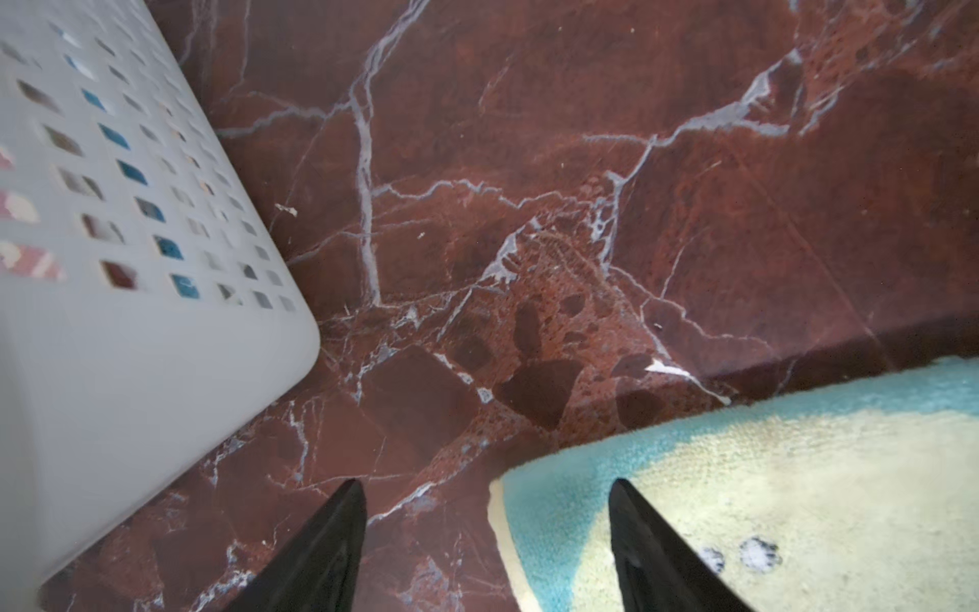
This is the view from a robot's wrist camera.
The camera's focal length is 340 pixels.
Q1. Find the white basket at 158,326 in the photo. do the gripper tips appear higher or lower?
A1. lower

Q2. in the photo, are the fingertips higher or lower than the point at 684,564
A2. higher

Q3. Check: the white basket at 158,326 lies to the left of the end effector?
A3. yes

